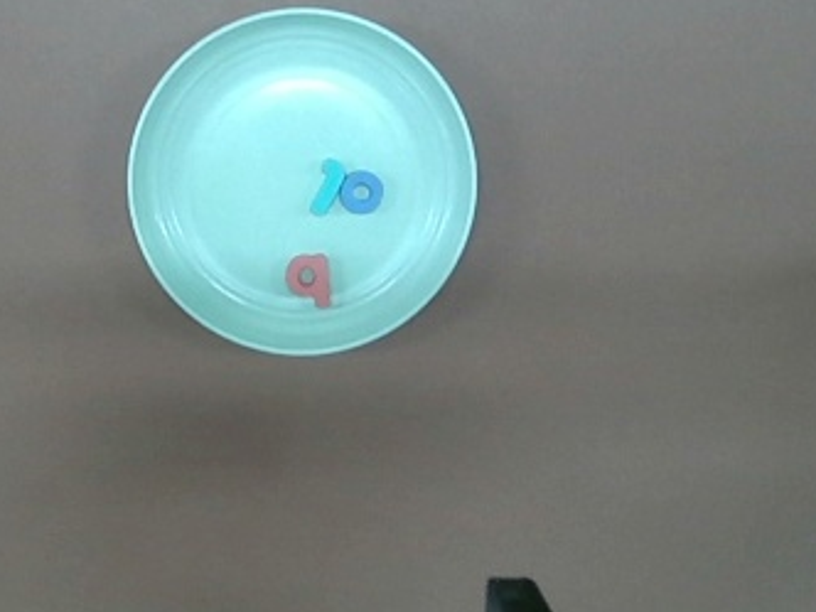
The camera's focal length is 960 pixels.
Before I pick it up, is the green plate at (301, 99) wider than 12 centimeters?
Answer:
yes
